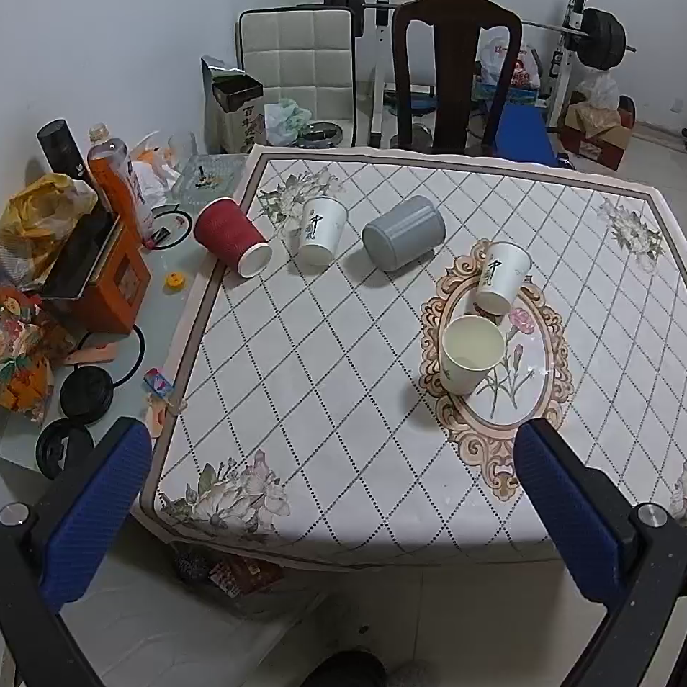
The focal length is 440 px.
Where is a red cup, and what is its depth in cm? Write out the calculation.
Location: (224, 230)
Edge pixels: (203, 208), (263, 268)
Apparent size = √((263 − 203)² + (268 − 208)²) = 85 px
True size ≈ 13.2 cm
Distance from the camera = focal length × true size / apparent size = 440 × 13.2 / 85 = 68.3 cm
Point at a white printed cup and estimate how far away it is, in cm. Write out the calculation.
Location: (472, 343)
Edge pixels: (443, 330), (488, 373)
Apparent size = √((488 − 443)² + (373 − 330)²) = 62 px
True size ≈ 7.2 cm
Distance from the camera = focal length × true size / apparent size = 440 × 7.2 / 62 = 51.1 cm
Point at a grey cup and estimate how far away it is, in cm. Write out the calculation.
Location: (412, 227)
Edge pixels: (368, 252), (440, 213)
Apparent size = √((440 − 368)² + (252 − 213)²) = 82 px
True size ≈ 12.3 cm
Distance from the camera = focal length × true size / apparent size = 440 × 12.3 / 82 = 66.0 cm
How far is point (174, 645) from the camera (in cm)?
47.9
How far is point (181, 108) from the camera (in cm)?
108.0
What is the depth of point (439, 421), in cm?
51.9
